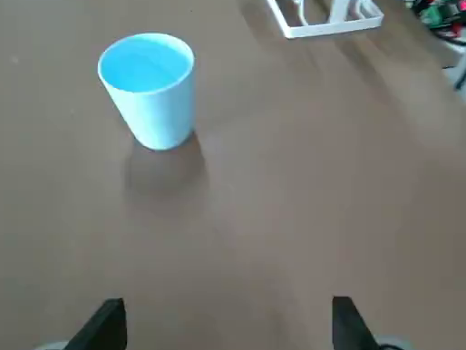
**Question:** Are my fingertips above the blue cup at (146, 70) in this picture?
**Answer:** No.

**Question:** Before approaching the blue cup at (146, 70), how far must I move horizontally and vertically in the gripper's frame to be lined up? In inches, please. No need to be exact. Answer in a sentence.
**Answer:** The sideways and vertical offset from the gripper's axis to the blue cup at (146, 70) is 3 in to the left and 5 in up.

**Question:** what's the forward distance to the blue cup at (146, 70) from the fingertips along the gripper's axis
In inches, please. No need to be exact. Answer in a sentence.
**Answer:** Measured along the approach axis, the fingertips are short of the blue cup at (146, 70) by 7 in.

